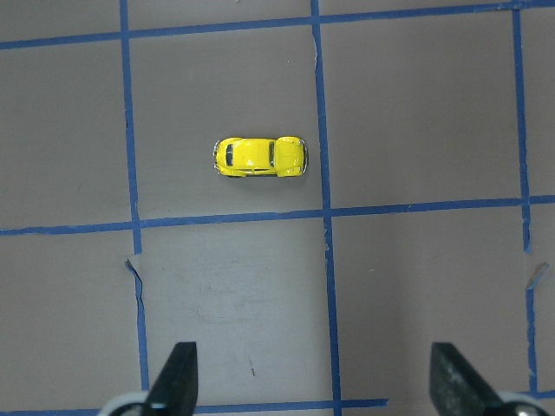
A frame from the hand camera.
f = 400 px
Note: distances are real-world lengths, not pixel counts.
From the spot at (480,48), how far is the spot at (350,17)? about 163 millimetres
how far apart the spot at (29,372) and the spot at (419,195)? about 546 millimetres
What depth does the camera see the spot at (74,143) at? about 510 millimetres
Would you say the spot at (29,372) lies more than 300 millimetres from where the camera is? yes
